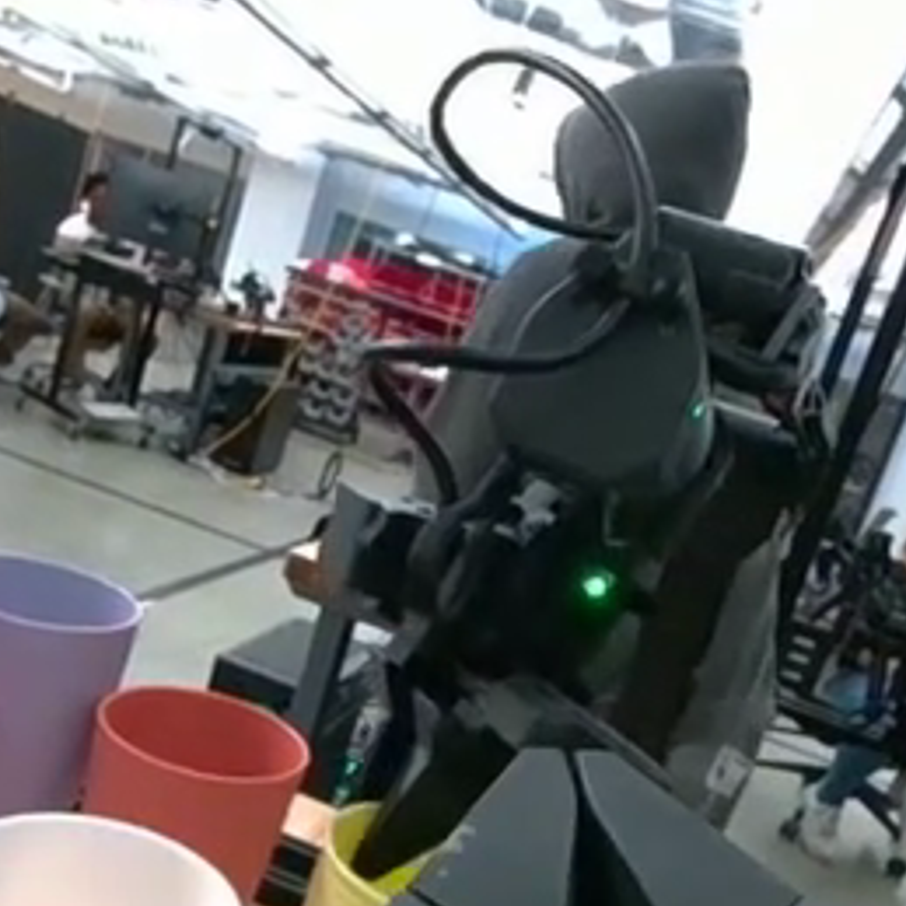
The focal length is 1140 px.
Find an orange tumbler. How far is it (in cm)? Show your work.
Position in the image: (183, 736)
Edges: (96, 739), (284, 817)
Apparent size = sqrt((284 - 96)^2 + (817 - 739)^2) = 204 px
Real size ≈ 7.1 cm
Depth = focal length * real size / apparent size = 1140 * 7.1 / 204 = 39.7 cm
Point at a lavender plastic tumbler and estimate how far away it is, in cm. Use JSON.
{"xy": [75, 638], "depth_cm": 39.8}
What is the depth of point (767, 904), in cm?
7.3
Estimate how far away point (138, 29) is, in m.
5.26
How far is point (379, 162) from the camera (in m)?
5.33
